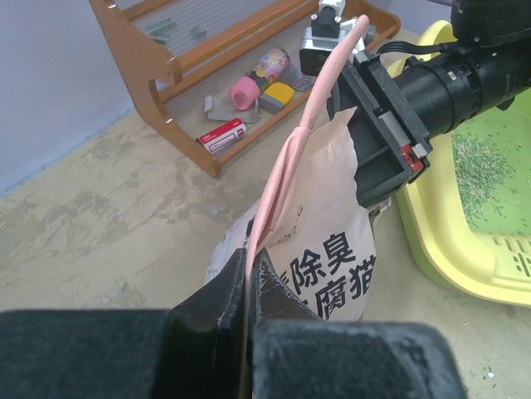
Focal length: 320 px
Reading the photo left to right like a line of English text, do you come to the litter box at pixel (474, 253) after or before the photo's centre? after
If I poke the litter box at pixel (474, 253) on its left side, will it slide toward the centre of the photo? no
